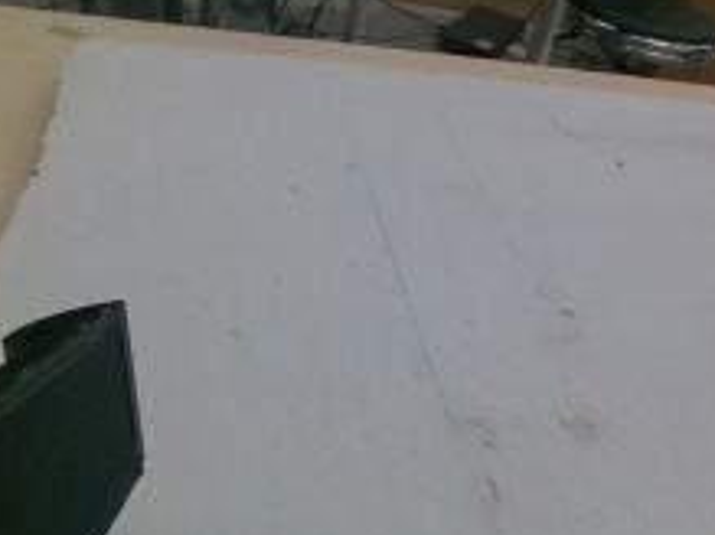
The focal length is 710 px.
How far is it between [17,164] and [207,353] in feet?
0.516

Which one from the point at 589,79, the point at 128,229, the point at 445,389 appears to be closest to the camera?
the point at 445,389

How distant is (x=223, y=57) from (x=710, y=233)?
26.6 centimetres

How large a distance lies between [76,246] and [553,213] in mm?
199

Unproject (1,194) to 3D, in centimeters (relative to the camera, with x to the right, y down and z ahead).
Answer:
(-14.5, -3.0, 30.1)

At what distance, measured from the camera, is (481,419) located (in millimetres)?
216

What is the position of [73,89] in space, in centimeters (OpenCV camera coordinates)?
(-13.0, -8.2, 33.8)

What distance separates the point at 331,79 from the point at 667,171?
18.9 cm

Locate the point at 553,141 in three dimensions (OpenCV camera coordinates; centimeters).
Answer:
(10.6, -6.8, 37.8)

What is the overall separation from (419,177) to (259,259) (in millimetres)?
97

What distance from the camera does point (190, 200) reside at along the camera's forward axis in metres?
0.283

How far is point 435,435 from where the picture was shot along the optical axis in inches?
8.20

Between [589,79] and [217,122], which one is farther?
[589,79]

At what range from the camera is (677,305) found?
0.278 meters

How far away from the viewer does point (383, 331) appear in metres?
0.241

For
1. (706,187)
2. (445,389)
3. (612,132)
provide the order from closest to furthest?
(445,389)
(706,187)
(612,132)

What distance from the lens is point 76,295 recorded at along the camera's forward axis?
0.766 ft

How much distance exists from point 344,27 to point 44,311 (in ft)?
5.864

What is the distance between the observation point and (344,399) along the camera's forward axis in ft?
0.704

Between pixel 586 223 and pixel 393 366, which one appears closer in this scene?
pixel 393 366

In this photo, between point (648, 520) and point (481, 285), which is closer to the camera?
point (648, 520)

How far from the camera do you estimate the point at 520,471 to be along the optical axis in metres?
0.202

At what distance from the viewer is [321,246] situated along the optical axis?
273mm
